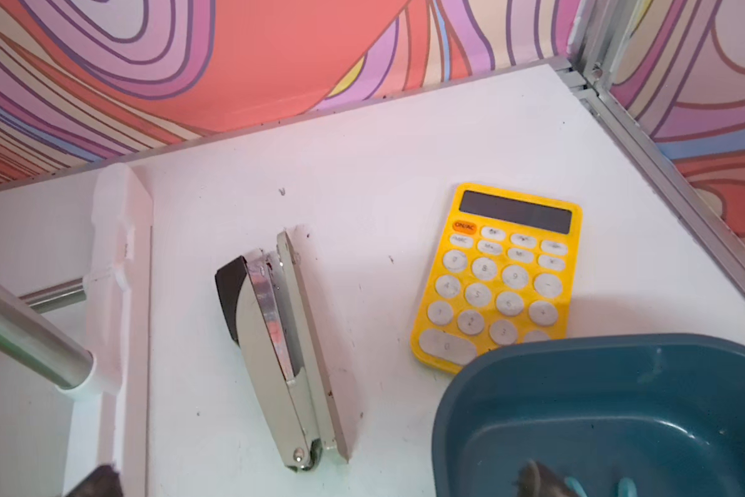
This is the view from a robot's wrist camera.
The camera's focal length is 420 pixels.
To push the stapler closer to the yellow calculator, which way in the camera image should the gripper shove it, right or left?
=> right
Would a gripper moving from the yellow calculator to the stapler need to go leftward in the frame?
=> yes
